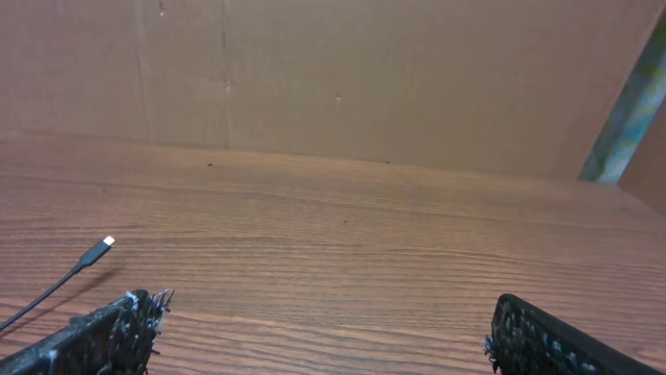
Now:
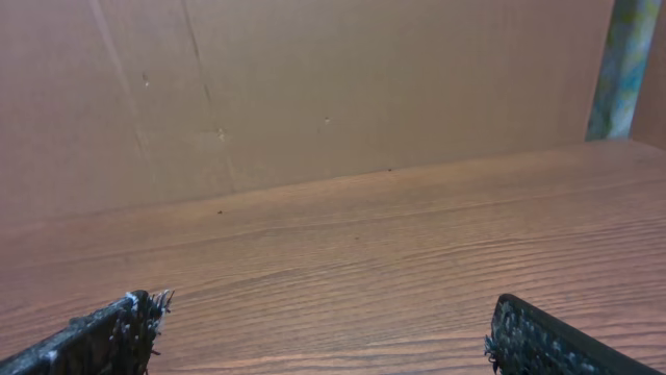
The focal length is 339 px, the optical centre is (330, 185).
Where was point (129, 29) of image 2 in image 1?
out of view
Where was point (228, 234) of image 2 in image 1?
[215, 189]
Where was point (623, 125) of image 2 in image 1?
[615, 172]
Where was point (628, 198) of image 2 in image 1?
[607, 241]
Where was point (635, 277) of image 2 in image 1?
[601, 315]
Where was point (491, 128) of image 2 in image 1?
[494, 146]
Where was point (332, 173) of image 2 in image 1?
[330, 152]
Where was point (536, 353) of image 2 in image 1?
on the gripper
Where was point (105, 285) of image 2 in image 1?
[78, 211]
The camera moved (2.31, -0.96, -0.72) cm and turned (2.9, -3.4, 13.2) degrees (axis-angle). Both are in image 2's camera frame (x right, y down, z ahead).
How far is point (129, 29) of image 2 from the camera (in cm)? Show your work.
Same point in image 1: out of view, so can't triangulate
Estimated depth ≈ 52.8 cm
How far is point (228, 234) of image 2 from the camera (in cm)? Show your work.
Same point in image 1: (215, 189)
Lens distortion: small
With the camera's turn undone = (215, 189) rotated by (-2.9, 3.4, -13.2) degrees = (242, 229)
Disparity in x = 242 − 228 = 14 px
Pixels from centre = 242 − 330 = -88 px
Depth = (focal length × move right − pixels from centre × move ahead) / disparity = (339 × 2.31 − (-88) × (-0.72)) / 14 = (783.09 − 63.36) / 14 = 719.73 / 14 = 51.4 cm
